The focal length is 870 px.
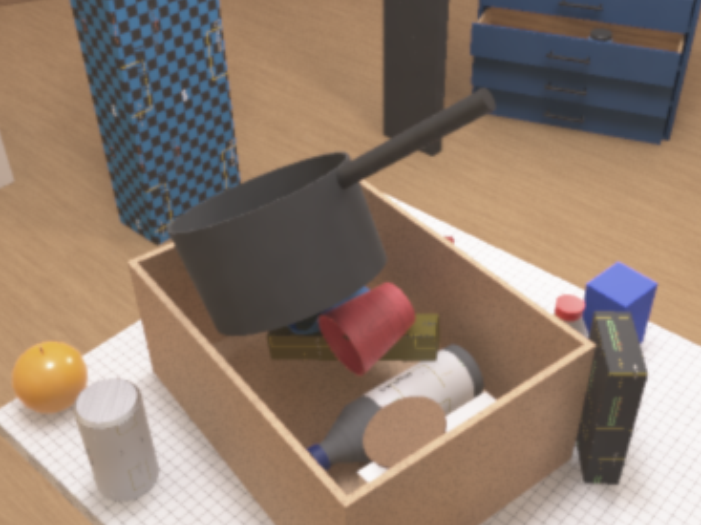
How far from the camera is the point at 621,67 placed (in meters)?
2.537

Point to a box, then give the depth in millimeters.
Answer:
[610,398], 835 millimeters

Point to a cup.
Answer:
[367, 327]

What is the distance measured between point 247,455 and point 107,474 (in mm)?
143

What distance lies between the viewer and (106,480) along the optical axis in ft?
2.925

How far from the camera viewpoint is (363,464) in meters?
0.941

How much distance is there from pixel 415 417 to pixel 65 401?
0.402 m

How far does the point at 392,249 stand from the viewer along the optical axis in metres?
1.066

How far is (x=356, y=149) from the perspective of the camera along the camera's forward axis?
277.9 centimetres

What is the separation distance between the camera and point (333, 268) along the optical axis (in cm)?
82.8

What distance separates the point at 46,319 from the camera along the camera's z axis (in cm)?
218.2

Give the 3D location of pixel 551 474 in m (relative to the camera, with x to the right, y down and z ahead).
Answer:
(0.213, 0.226, 0.929)

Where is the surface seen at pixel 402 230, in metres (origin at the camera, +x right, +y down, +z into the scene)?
(0.061, -0.038, 1.030)

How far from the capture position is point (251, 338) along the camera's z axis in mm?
1098

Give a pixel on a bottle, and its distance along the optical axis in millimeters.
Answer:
(426, 378), 947 millimeters

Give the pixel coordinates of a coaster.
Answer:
(403, 430)
